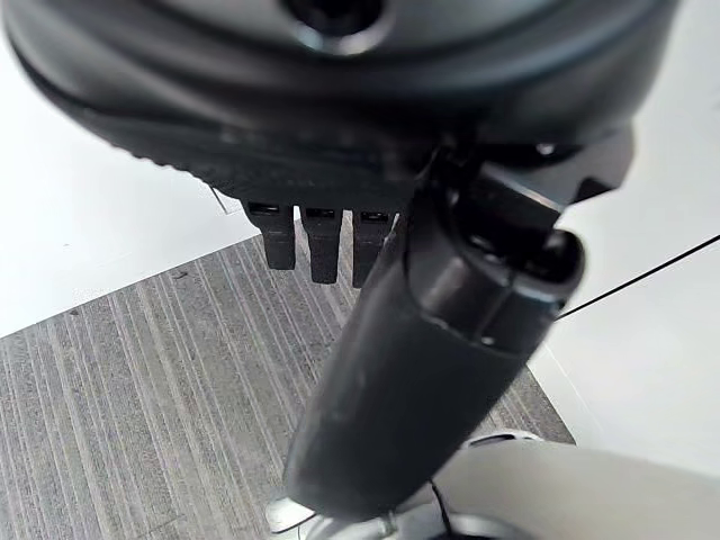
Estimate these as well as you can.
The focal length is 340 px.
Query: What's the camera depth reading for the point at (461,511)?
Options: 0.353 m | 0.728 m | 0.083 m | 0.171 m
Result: 0.083 m
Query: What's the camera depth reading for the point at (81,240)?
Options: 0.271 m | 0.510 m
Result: 0.510 m
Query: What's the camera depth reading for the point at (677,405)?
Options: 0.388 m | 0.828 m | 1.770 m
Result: 0.388 m
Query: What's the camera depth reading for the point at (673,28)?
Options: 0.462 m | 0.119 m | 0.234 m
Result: 0.234 m
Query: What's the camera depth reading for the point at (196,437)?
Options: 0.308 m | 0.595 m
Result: 0.595 m
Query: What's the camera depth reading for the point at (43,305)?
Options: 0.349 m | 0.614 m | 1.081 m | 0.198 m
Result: 0.614 m
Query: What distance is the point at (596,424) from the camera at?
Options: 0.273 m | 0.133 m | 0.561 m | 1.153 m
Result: 0.561 m
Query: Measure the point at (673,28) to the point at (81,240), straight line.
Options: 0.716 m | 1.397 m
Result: 0.716 m
